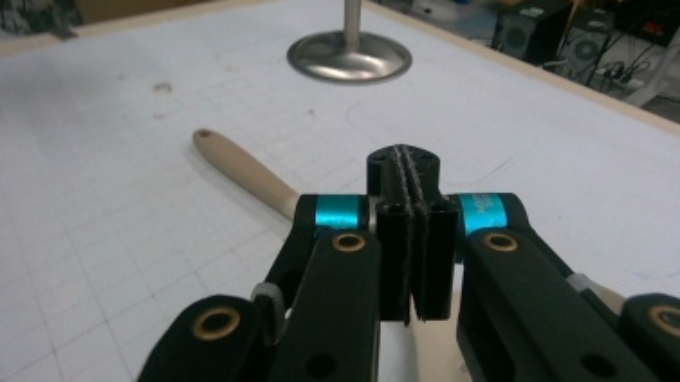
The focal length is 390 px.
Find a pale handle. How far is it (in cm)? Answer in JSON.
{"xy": [229, 159], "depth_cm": 28.5}
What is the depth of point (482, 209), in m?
0.08
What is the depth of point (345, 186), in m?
0.29
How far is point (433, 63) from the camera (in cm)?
46.5
